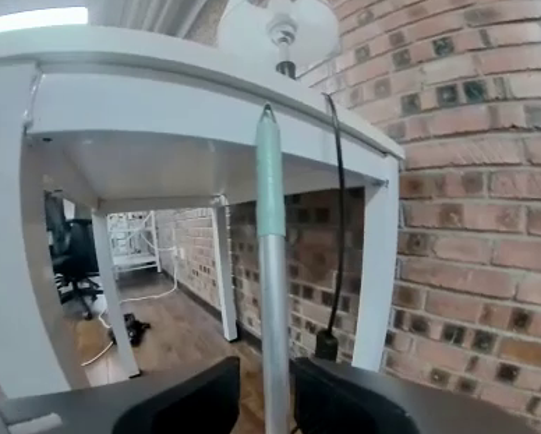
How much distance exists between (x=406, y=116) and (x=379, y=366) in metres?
0.62

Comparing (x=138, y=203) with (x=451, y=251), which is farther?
(x=138, y=203)

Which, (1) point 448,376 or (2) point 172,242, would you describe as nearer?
(1) point 448,376

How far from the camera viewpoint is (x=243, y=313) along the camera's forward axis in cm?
95.8

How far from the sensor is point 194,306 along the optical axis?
56.92 inches

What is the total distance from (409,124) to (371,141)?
195 millimetres

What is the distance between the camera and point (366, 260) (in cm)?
39.0

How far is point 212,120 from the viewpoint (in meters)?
0.16

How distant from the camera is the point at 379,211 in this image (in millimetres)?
373

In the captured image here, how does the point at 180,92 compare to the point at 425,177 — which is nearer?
the point at 180,92

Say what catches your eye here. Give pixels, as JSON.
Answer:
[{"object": "handle", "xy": [271, 321]}, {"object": "lamp", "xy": [276, 9]}]

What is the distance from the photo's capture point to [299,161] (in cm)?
23.6

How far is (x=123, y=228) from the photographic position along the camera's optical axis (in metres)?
2.42

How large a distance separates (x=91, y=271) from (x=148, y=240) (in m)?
1.51

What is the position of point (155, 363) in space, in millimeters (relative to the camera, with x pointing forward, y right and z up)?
(746, -541, -660)

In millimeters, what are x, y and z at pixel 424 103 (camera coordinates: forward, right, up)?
(381, 325, 254)

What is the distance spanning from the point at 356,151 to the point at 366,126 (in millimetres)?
41

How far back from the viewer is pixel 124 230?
94.97 inches
